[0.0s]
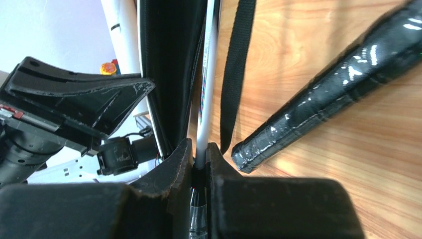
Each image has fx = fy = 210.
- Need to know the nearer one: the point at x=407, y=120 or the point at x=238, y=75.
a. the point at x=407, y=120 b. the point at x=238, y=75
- a
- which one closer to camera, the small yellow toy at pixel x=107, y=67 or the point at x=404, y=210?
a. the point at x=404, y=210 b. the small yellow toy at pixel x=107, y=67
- a
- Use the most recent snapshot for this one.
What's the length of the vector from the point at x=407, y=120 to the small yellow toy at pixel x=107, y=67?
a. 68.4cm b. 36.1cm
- a
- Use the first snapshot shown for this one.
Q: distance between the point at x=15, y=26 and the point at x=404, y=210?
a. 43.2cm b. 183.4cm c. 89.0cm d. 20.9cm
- c
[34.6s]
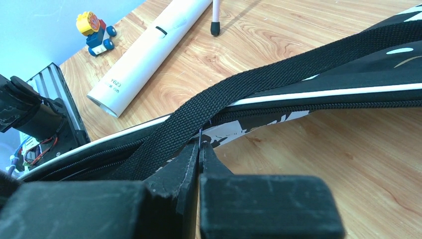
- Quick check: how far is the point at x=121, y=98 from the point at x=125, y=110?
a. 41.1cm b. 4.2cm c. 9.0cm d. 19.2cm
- b
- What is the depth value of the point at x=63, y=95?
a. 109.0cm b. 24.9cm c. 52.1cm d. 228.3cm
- c
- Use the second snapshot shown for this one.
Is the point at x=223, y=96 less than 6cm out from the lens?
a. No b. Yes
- a
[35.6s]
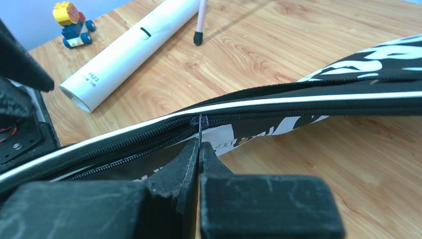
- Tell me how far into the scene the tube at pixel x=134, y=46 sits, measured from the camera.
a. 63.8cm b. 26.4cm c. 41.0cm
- c
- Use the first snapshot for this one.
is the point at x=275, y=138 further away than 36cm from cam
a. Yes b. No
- b
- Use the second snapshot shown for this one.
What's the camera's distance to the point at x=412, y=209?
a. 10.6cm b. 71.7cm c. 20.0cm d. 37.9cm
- c
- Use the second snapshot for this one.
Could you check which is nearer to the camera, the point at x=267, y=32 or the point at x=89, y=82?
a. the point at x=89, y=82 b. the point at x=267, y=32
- b
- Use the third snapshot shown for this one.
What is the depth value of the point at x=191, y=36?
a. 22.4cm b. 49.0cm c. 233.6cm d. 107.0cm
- b
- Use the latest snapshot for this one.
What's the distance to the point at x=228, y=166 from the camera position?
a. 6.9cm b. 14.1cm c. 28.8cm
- c
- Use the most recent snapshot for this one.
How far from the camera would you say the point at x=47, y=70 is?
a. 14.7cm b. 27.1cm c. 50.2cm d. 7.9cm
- c
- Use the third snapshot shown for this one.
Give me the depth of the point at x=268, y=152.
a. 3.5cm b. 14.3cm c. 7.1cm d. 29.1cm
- d
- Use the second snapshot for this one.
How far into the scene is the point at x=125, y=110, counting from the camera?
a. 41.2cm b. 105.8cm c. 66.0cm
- a
